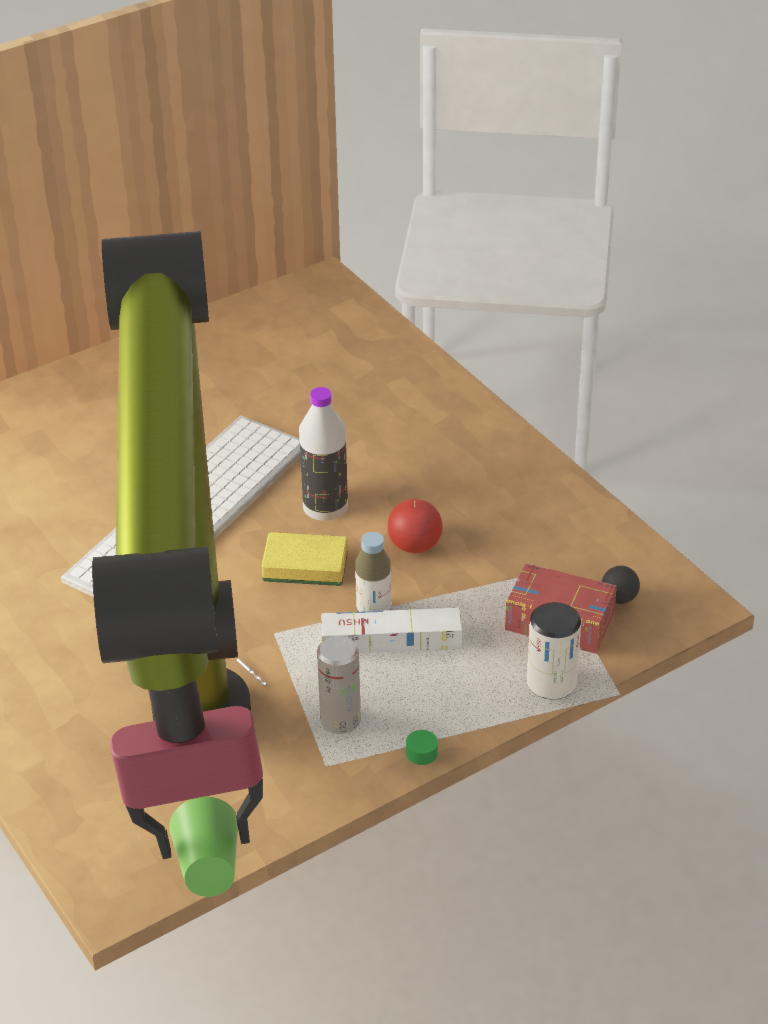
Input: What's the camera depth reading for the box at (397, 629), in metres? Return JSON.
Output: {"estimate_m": 2.63}
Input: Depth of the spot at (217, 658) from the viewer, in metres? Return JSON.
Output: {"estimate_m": 2.45}
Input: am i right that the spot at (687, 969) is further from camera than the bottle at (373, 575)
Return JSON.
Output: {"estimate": true}
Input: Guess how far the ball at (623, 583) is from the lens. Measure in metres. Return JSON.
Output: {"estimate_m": 2.68}
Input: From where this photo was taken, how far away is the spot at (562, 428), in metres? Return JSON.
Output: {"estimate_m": 4.44}
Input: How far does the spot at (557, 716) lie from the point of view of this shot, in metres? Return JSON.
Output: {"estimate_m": 2.56}
